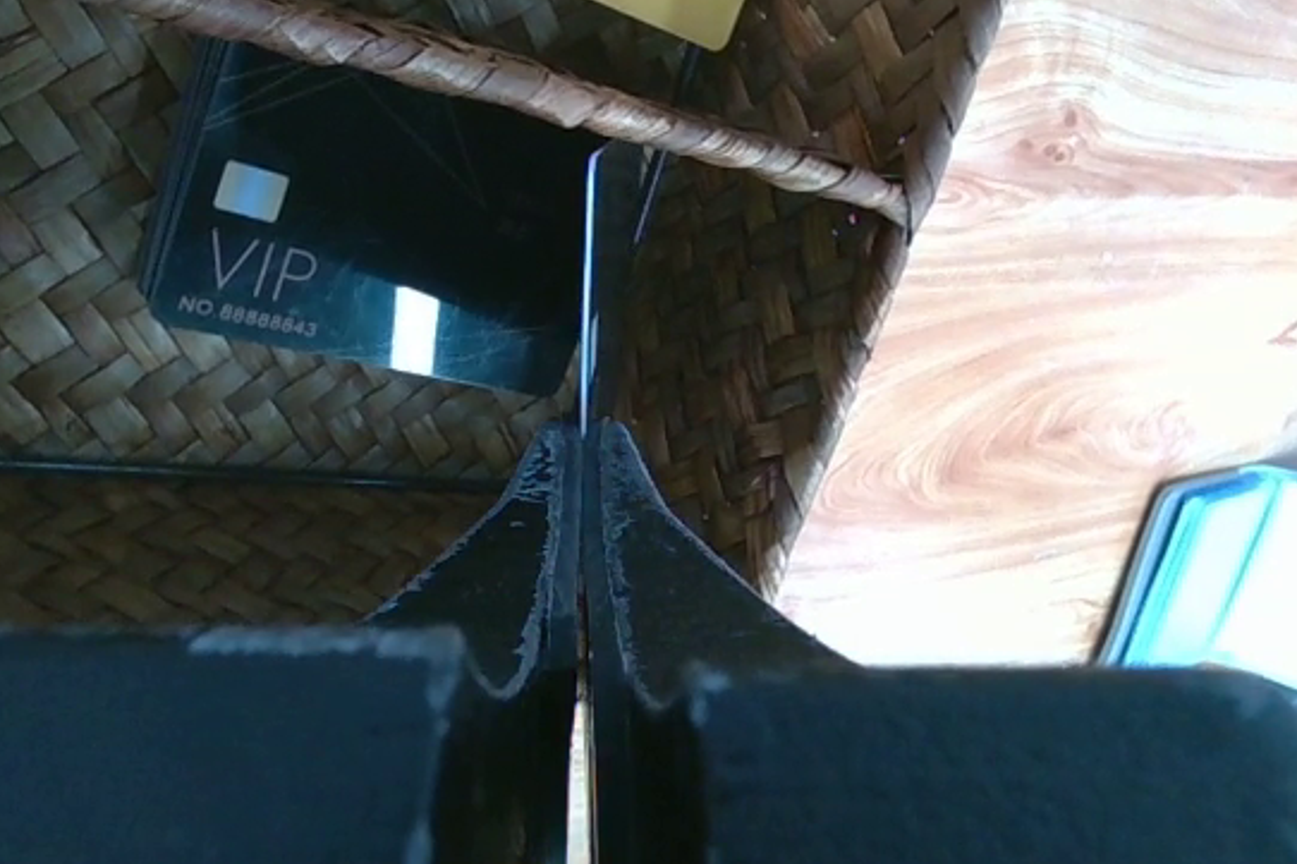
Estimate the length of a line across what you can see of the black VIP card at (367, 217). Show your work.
Actual size ≈ 7.7 cm
Opposite edges: (165, 177), (580, 260)
Size in pixels = √((580 - 165)² + (260 - 177)²) = 423 px
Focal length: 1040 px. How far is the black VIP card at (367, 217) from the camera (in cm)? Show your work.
Distance = focal length · actual size / size in pixels = 1040 · 7.7 / 423 = 18.9 cm
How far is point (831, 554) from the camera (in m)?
0.324
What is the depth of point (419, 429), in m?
0.232
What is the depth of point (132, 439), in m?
0.201
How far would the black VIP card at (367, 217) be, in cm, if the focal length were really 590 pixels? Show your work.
Distance = focal length · actual size / size in pixels = 590 · 7.7 / 423 = 10.7 cm
